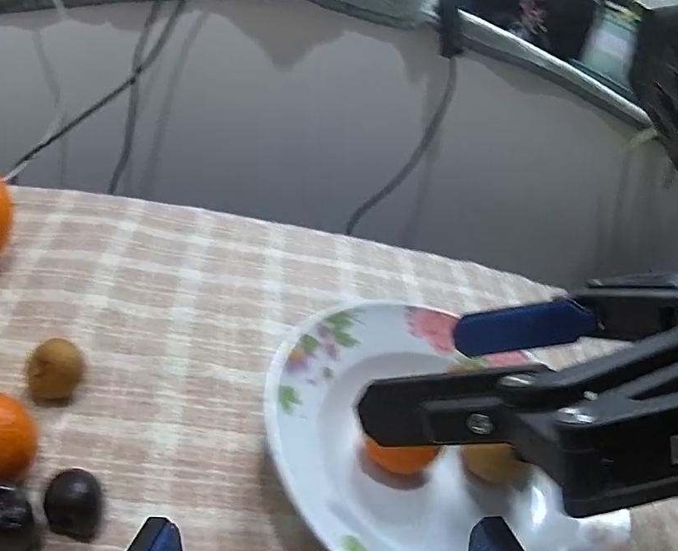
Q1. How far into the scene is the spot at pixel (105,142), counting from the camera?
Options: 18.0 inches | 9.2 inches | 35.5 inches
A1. 18.0 inches

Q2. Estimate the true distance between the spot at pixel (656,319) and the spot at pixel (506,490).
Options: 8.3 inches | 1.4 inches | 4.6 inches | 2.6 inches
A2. 4.6 inches

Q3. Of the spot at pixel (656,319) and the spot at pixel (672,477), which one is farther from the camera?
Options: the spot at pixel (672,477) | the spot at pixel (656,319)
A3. the spot at pixel (656,319)

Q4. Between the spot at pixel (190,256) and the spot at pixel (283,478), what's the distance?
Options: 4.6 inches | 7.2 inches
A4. 7.2 inches

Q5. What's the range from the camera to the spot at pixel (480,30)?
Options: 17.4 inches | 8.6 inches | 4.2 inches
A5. 17.4 inches

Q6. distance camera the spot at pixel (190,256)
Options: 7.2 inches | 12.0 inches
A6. 12.0 inches

